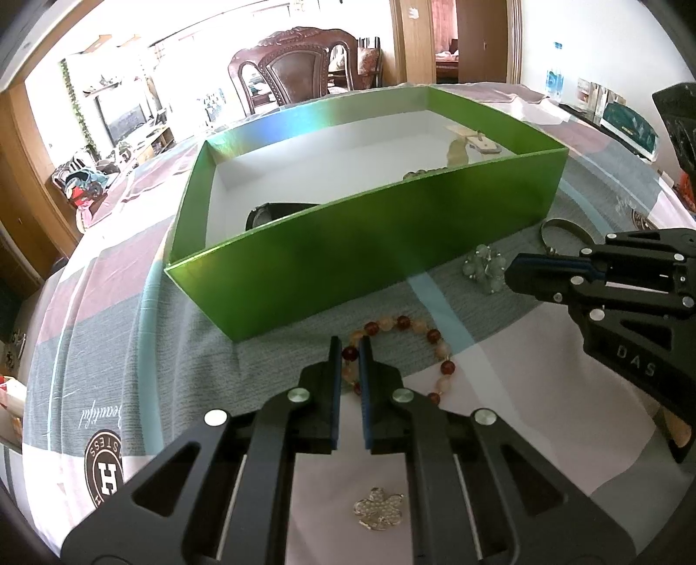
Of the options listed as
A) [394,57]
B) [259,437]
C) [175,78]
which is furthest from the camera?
[175,78]

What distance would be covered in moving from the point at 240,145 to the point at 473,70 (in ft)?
10.713

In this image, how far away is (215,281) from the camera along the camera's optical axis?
11.3 cm

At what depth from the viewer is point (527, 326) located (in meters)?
0.134

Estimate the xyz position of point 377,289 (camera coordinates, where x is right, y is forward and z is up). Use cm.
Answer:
(1.8, 16.4, -0.8)

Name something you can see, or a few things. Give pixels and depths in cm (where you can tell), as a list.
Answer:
- green box (374, 257): 14.1 cm
- silver clover brooch (379, 506)

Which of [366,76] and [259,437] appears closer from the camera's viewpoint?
[259,437]

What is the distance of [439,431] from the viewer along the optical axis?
0.058 meters

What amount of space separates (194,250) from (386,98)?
0.264 meters

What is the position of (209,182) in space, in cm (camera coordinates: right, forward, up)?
(-12.6, 21.0, 8.4)

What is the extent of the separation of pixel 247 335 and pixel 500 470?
0.144 m

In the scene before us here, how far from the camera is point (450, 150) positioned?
8.11 inches

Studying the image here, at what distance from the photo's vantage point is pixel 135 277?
21.2cm

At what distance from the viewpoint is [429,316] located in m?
0.150

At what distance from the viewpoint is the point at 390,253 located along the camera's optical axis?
143mm

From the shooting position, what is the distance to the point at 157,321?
163 mm

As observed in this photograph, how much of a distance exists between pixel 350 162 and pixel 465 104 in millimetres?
145

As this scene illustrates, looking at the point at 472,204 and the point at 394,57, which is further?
the point at 394,57
